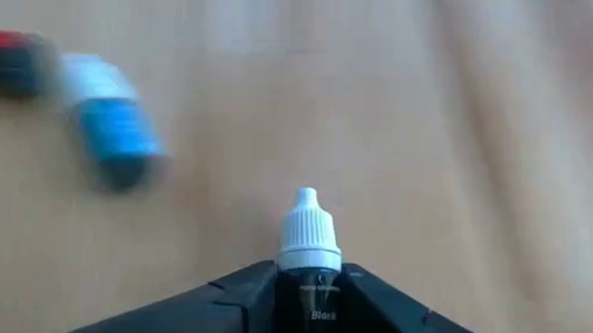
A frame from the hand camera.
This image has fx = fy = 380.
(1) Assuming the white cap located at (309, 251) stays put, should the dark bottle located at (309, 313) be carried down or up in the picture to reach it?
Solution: up
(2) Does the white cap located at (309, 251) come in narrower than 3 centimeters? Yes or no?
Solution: yes
